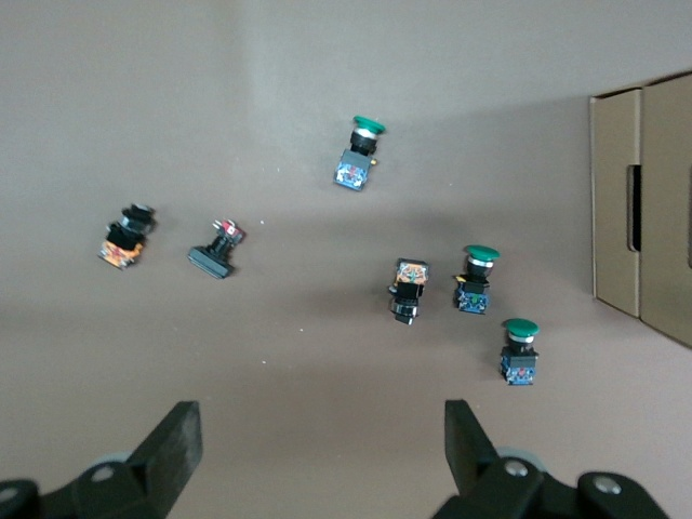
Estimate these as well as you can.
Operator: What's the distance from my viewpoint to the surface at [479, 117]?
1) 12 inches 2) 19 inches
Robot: 2
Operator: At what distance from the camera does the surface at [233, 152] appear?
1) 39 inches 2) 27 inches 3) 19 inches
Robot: 3
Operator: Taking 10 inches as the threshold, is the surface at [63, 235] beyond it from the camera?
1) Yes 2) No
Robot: 1
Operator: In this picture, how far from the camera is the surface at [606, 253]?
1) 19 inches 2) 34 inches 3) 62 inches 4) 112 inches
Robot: 1
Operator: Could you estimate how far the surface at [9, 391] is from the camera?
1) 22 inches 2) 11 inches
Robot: 1
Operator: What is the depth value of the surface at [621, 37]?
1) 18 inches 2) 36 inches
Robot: 1
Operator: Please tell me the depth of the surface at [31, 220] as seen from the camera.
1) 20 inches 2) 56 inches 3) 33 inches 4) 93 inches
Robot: 1
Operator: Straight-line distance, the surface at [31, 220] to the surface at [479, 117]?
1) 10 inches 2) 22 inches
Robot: 2
